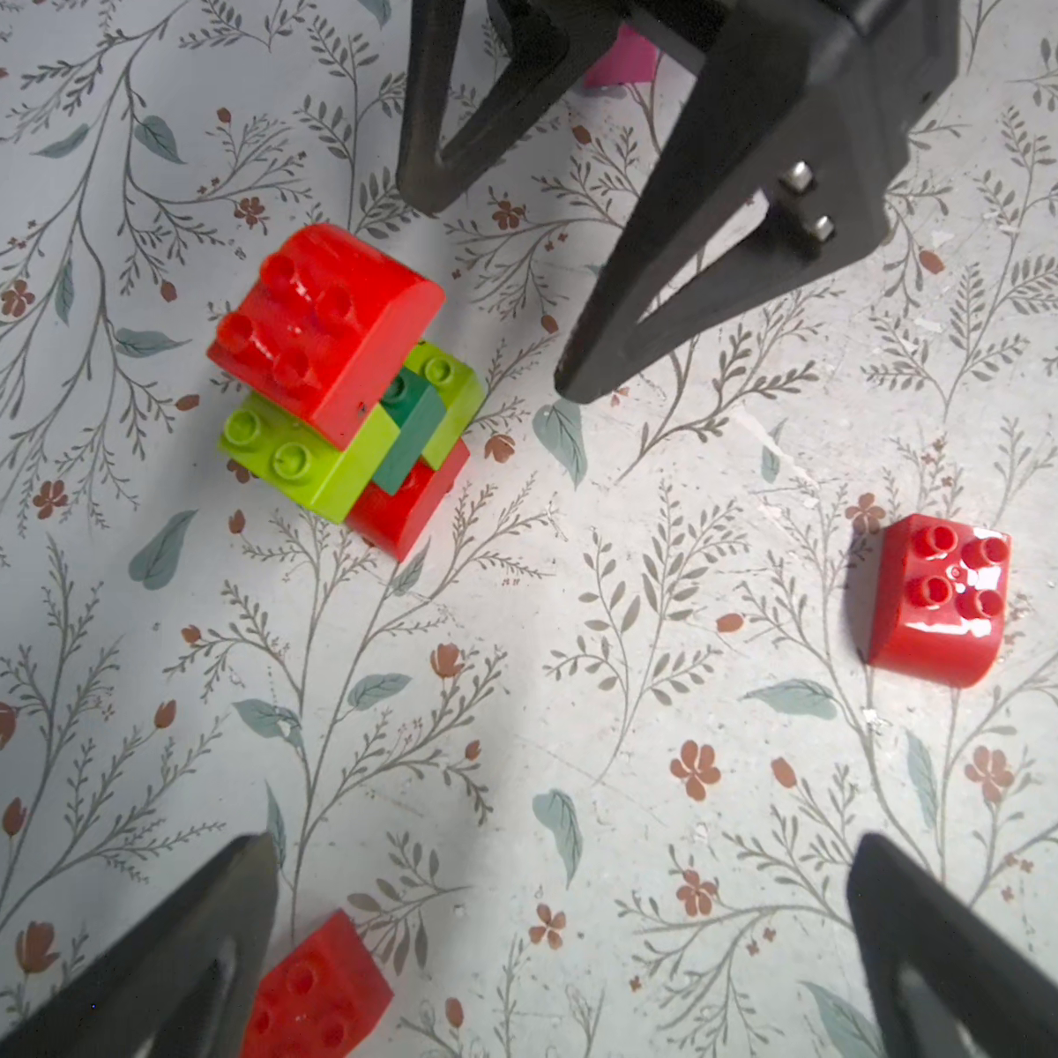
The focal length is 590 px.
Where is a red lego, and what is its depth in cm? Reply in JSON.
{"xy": [940, 604], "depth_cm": 18.6}
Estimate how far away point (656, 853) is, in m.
0.198
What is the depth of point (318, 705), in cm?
21.5
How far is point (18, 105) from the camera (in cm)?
28.0
